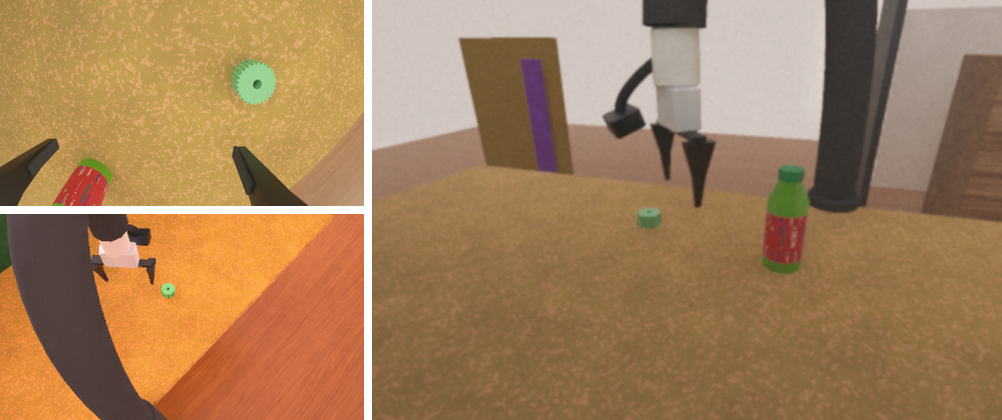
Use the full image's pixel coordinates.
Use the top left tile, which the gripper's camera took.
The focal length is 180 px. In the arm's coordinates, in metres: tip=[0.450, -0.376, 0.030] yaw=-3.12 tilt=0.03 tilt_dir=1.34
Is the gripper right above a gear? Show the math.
Gear: pixel (248, 78)
Where the gripper would land: (156, 98)
Gap right in the picture ≈ 0.080 m
Gap up in the picture ≈ 0.026 m
Picture right, in the arm's axes = (cos(yaw), sin(yaw)) = (cos(-3.12), sin(-3.12)) = (-1.000, -0.022)
Picture up, in the arm's axes = (-sin(yaw), cos(yaw)) = (0.022, -1.000)
Move = gap right × picture right + gap up × picture up = 0.080 × (-1.000, -0.022) + 0.026 × (0.022, -1.000) = (-0.079, -0.028) m
New position = tip + move = (0.450, -0.376) + (-0.079, -0.028) = (0.371, -0.404) m
Distance to move = √((-0.079)² + (-0.028)²) = 0.084 m
Lined up (within 0.02 m)? 0.084 ≥ 0.02, so no
